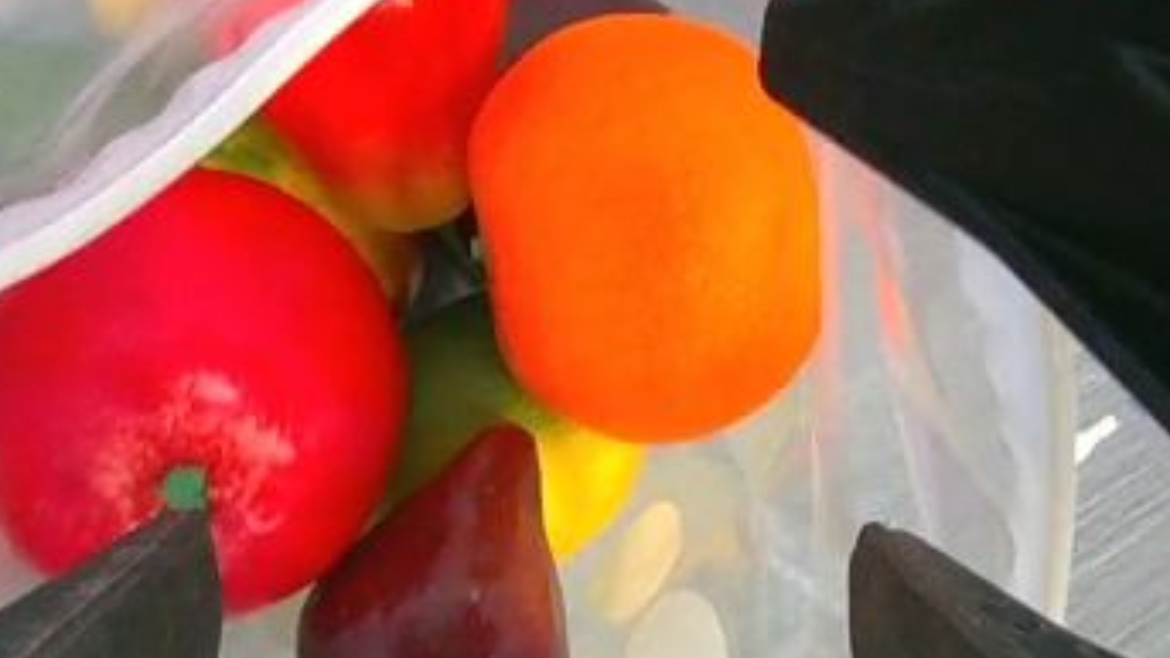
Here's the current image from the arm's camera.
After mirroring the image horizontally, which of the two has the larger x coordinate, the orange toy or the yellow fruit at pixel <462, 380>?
the yellow fruit
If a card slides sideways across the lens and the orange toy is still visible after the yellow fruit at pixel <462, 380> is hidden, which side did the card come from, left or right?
left
